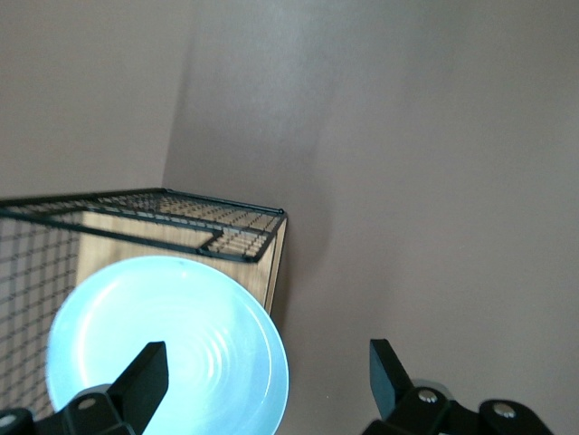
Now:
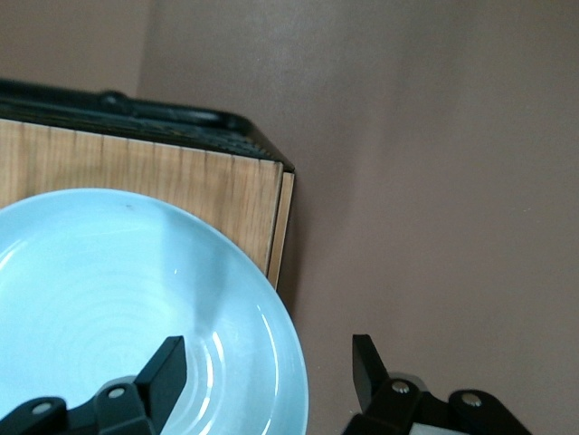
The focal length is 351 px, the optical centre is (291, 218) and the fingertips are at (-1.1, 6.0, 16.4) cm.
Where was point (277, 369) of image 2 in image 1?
[270, 363]
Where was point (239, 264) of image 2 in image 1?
[248, 303]
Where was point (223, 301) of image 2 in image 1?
[237, 321]
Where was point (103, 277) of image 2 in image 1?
[165, 307]
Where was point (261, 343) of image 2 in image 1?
[260, 348]
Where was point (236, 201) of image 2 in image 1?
[247, 262]
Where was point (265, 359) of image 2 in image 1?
[263, 357]
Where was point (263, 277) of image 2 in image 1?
[262, 308]
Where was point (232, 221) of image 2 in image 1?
[244, 272]
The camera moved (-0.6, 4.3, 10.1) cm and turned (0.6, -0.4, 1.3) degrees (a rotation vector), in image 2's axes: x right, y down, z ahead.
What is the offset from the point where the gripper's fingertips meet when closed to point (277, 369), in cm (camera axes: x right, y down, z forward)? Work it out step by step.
Match in image 1: (270, 363)
Lens distortion: small
With the camera's turn undone = (270, 363) rotated by (-0.6, 0.4, -1.3) degrees = (276, 368)
Shift in x = 276 − 277 = -1 px, too small to triangulate
Depth ≈ 16.7 cm
Right of the camera = (x − centre x) × depth / focal length = (277 − 291) × 16.7 / 351 = -0.7 cm
Down from the camera = (y − centre y) × depth / focal length = (369 − 218) × 16.7 / 351 = 7.2 cm
From the fingertips = (right, down, depth) − fingertips = (-0.7, 7.2, 16.7) − (-1.1, 6.0, 16.4) = (0.4, 1.2, 0.3) cm
Would closing now pinch that exact spot? maybe
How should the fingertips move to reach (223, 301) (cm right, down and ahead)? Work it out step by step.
Match in image 1: (237, 321)
Lens distortion: small
With the camera's turn undone = (237, 321) rotated by (-0.6, 0.4, -1.3) degrees = (242, 326)
Shift in y = 326 − 301 = 25 px
Pixels from centre = 326 − 218 = 108 px
Depth = (focal length × move down − pixels from centre × move ahead) / shift = (351 × 4.3 − 108 × 10.1) / 25 = (1509.3 − 1090.8) / 25 = 418.5 / 25 = 16.7 cm
Right of the camera = (x − centre x) × depth / focal length = (223 − 291) × 16.7 / 351 = -3.2 cm
Down from the camera = (y − centre y) × depth / focal length = (301 − 218) × 16.7 / 351 = 3.9 cm
From the fingertips = (right, down, depth) − fingertips = (-3.2, 3.9, 16.7) − (-1.1, 6.0, 16.4) = (-2.1, -2.1, 0.3) cm
Would closing now pinch that exact spot? no
